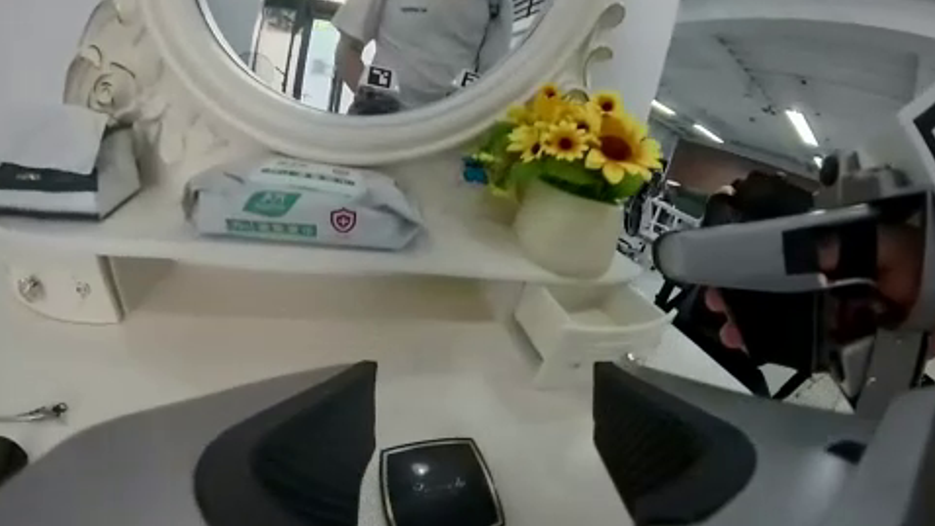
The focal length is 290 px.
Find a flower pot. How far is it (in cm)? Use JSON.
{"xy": [564, 233], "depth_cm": 27.4}
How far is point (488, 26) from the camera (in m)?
0.31
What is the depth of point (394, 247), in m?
0.23
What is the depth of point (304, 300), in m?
0.27
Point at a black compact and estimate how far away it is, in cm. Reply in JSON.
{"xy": [439, 491], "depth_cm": 13.5}
